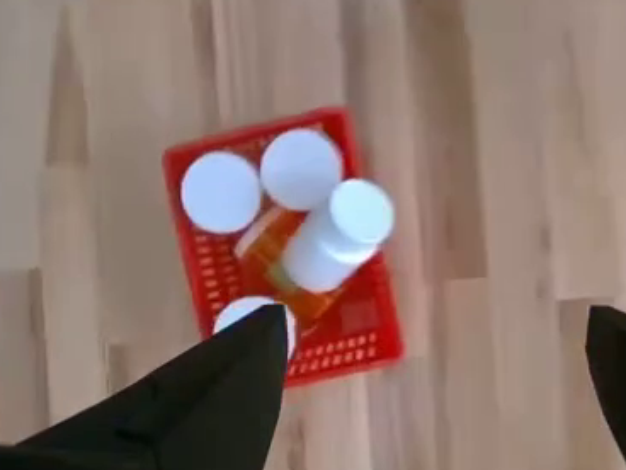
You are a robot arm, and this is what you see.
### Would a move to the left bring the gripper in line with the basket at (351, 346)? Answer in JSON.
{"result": true}

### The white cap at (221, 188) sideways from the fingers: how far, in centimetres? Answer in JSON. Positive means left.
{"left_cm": 10.5}

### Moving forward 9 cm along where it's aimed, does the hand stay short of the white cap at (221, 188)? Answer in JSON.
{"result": true}

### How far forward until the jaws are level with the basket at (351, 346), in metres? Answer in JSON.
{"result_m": 0.186}

